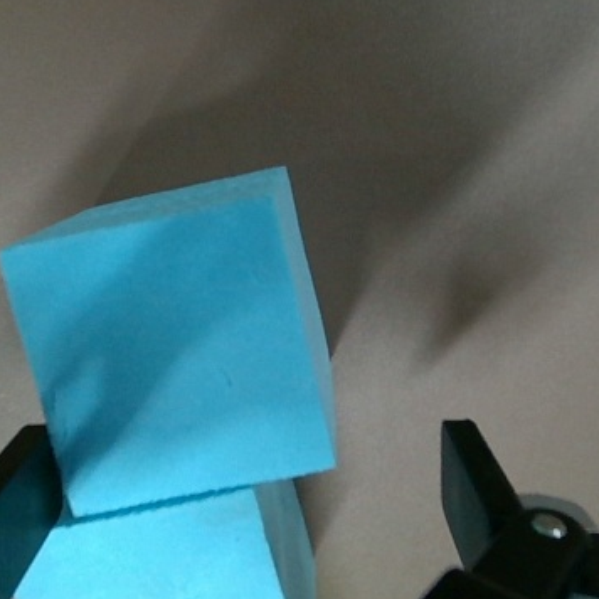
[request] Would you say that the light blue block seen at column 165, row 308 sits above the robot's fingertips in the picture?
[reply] yes
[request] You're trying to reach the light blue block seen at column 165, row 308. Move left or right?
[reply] left
